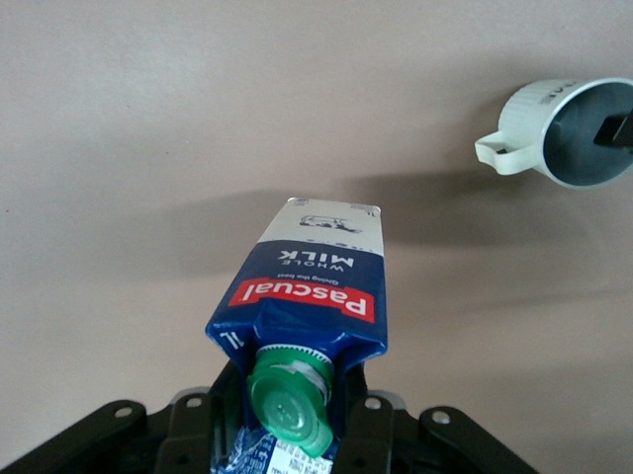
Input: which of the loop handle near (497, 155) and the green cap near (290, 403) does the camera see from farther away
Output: The loop handle
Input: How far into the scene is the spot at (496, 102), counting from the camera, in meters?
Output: About 0.368 meters
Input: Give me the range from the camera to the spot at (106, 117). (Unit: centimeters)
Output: About 39.2 centimeters
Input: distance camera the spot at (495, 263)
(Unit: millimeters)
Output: About 437 millimeters
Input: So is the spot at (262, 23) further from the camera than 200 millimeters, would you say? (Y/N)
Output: Y
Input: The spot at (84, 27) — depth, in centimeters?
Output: About 35.9 centimeters
